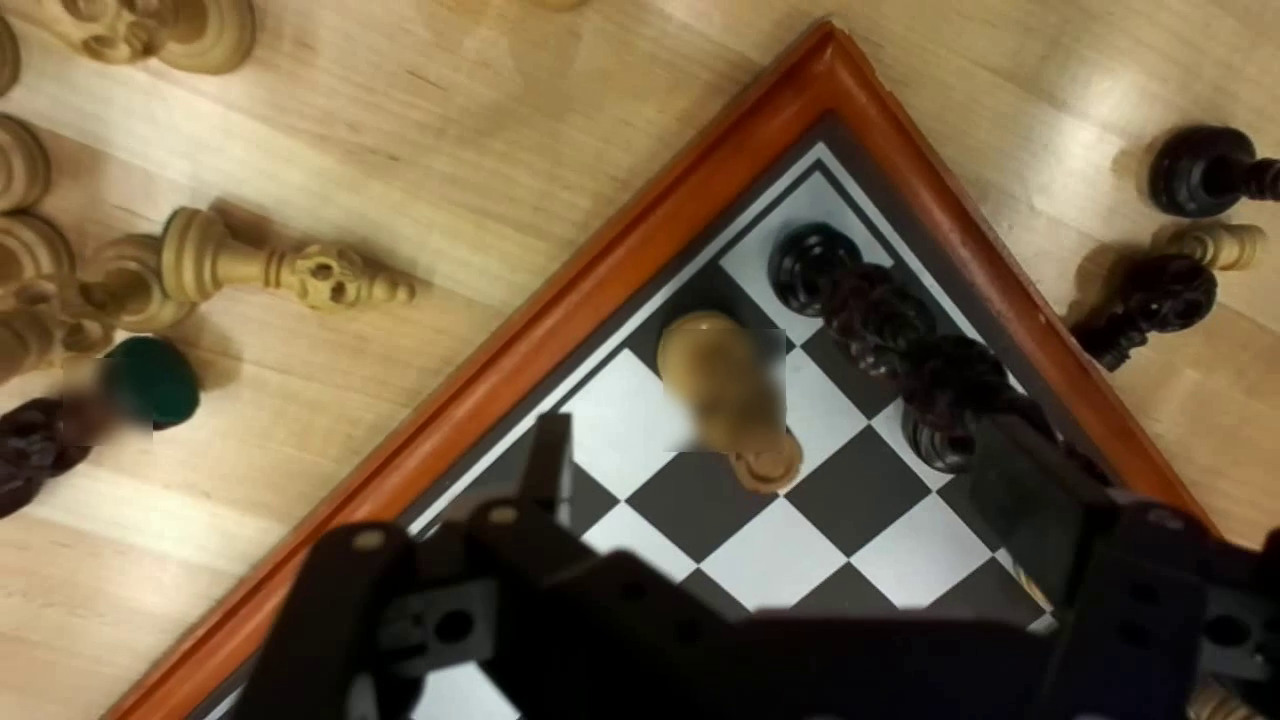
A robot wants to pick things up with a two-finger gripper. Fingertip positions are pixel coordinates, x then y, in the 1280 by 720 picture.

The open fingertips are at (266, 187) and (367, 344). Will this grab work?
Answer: Yes

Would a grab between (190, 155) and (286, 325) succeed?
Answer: Yes

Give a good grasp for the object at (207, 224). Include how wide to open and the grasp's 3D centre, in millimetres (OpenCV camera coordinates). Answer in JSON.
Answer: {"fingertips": [[306, 200], [310, 330]], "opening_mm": 41, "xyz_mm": [-103, -29, 227]}

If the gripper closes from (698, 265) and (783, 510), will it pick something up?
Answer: Yes

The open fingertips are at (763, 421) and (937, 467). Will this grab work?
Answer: No

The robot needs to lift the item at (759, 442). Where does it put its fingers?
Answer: [[653, 420], [797, 368]]

